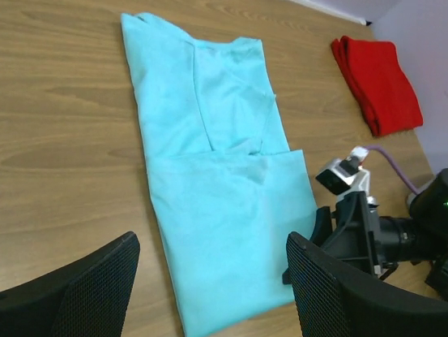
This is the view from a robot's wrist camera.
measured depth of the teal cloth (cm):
39.0
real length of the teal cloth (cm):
36.9
